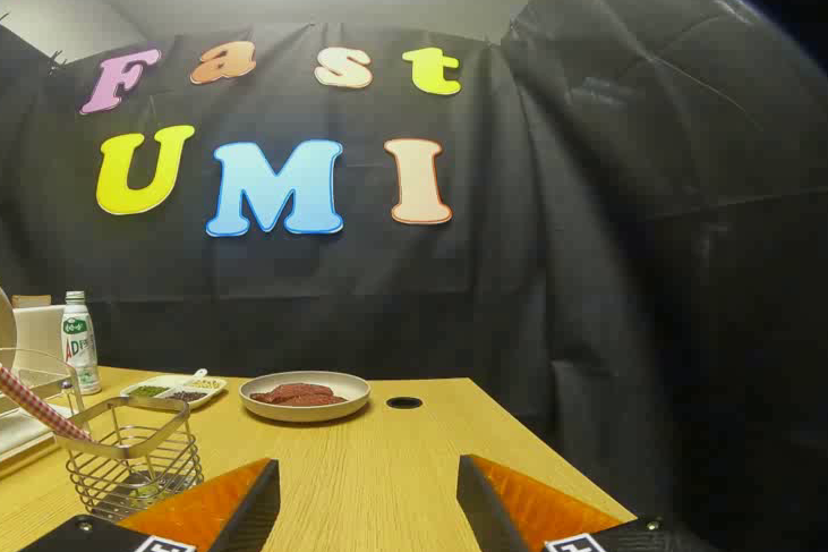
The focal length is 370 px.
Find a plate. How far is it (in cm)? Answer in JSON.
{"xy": [347, 384], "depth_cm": 59.1}
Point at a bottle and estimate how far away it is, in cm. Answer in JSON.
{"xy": [79, 341], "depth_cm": 47.8}
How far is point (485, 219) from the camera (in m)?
0.907
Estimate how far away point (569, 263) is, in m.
0.777
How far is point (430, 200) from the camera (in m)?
0.904
